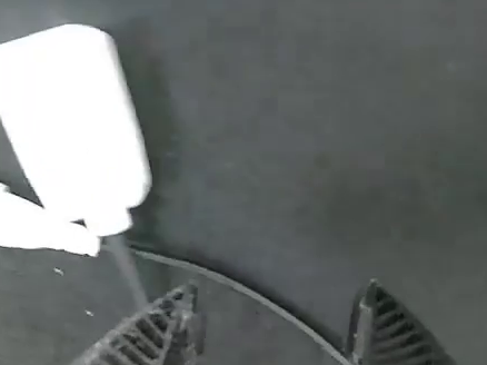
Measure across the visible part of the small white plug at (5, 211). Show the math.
Actual size ≈ 1.8 cm
Endpoints: (3, 246), (7, 187)
Apparent size = √((7 - 3)² + (246 - 187)²) = 59 px
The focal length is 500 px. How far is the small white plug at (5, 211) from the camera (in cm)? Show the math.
Distance = focal length · actual size / apparent size = 500 · 1.8 / 59 = 15.3 cm
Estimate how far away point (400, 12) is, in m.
0.143
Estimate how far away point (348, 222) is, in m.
0.167
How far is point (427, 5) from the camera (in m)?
0.142
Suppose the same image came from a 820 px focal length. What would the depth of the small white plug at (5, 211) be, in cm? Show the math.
Distance = focal length · actual size / apparent size = 820 · 1.8 / 59 = 25.0 cm
